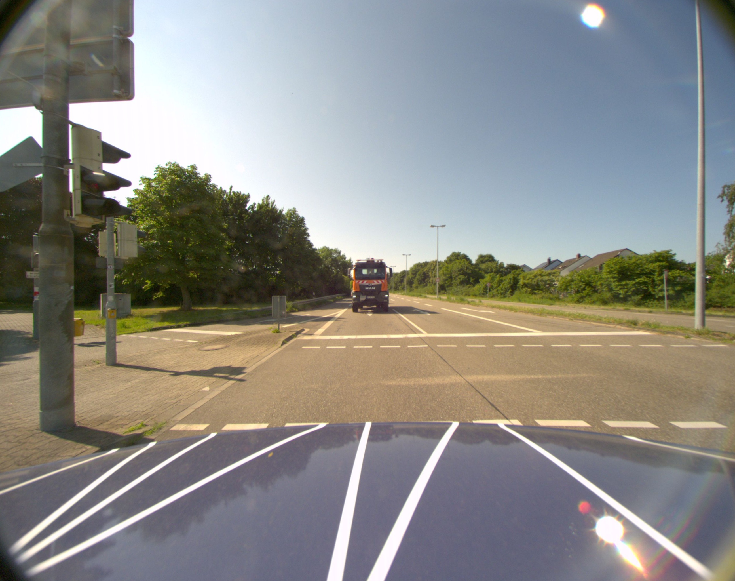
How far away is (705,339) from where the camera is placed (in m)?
7.06

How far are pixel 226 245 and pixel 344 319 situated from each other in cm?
1227

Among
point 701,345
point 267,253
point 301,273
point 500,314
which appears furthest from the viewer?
point 301,273

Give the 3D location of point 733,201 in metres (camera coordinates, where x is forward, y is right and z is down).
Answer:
(23.05, 32.57, -8.17)

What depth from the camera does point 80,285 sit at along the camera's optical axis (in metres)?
24.8

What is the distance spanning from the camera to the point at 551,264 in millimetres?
79604

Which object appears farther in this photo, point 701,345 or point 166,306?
point 166,306

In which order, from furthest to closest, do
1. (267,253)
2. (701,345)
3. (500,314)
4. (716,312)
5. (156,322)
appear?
(267,253) > (716,312) > (500,314) > (156,322) > (701,345)

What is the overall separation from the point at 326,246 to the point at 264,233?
29.4m

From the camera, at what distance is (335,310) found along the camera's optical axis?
20.8m

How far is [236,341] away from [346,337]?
3.54m

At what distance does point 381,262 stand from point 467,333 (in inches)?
356

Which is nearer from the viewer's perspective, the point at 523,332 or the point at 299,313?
the point at 523,332

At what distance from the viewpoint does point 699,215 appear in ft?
24.5

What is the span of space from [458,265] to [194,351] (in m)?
63.0

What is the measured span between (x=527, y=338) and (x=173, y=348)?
435 inches

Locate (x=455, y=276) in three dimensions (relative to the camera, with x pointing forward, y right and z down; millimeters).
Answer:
(64061, 21490, -4288)

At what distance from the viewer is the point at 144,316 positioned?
15036 mm

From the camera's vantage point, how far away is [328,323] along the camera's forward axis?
1273cm

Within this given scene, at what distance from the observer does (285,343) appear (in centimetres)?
780

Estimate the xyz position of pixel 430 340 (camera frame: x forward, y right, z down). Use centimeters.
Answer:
(801, 192, 145)

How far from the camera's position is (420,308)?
2141 centimetres

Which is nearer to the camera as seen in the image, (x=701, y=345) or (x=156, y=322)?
(x=701, y=345)
